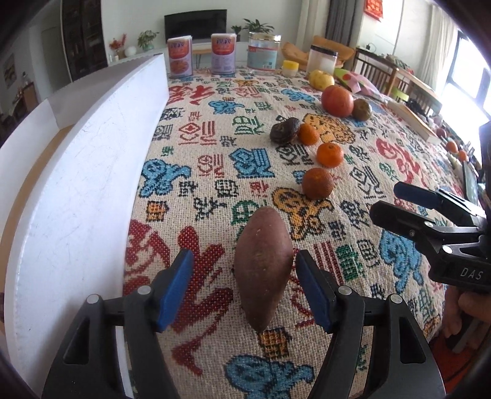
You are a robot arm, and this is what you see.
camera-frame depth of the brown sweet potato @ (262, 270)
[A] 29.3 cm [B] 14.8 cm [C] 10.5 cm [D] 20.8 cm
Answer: [C]
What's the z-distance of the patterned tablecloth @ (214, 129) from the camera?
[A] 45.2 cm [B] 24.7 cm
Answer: [B]
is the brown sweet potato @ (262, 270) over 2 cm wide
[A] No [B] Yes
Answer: [B]
